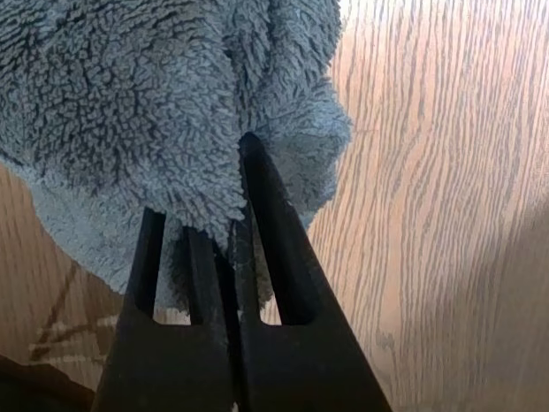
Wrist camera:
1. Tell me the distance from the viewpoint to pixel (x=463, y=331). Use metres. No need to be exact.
0.61 m
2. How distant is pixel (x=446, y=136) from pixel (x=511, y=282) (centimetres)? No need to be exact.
17 cm
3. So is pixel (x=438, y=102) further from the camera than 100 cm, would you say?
no
